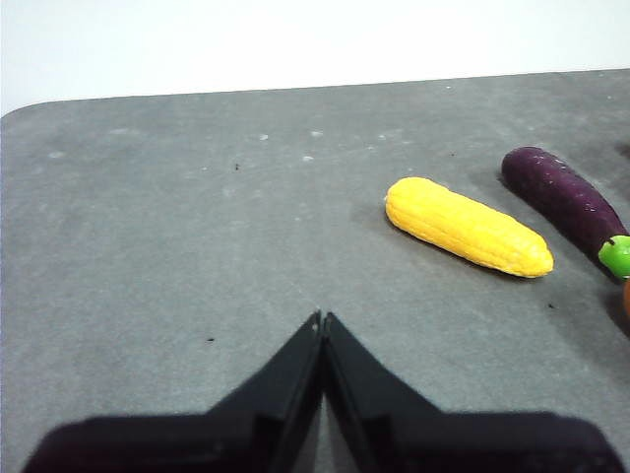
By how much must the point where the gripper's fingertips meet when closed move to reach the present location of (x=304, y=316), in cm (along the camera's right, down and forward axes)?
(-1.1, 2.5, 15.7)

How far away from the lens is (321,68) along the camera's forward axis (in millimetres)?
704

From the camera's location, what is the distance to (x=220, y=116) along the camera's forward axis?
0.611 meters

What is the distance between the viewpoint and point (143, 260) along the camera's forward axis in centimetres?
34.5

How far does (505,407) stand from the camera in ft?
0.759

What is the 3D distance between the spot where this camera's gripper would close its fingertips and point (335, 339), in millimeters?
22

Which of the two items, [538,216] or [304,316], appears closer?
[304,316]

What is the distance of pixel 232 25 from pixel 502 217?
0.521 m

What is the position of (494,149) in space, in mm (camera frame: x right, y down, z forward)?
(191, -97, 498)

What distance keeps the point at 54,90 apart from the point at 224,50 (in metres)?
0.268

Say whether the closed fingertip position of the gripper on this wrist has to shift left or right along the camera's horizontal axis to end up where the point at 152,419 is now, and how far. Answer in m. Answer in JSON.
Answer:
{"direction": "left", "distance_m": 0.022}

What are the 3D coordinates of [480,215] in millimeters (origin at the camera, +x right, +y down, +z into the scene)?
(112, -15, 317)

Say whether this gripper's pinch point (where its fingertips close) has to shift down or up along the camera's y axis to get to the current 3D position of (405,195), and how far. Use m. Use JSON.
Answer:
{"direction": "up", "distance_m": 0.060}

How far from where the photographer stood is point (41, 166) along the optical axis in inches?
19.46

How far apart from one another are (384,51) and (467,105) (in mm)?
169

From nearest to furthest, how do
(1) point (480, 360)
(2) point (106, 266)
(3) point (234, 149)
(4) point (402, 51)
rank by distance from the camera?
1. (1) point (480, 360)
2. (2) point (106, 266)
3. (3) point (234, 149)
4. (4) point (402, 51)

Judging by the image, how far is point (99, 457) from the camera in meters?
0.052

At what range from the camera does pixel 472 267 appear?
12.90 inches

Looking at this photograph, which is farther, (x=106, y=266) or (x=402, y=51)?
(x=402, y=51)

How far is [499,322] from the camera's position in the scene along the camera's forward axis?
0.281 meters

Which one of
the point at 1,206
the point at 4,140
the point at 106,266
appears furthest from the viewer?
the point at 4,140

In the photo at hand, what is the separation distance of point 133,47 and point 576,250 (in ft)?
2.098

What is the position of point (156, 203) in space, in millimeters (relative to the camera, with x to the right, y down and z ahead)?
(-156, -31, 419)

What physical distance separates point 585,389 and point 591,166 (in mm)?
298

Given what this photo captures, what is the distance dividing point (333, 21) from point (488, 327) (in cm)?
54.9

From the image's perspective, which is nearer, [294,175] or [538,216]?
[538,216]

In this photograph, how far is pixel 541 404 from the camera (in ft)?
0.761
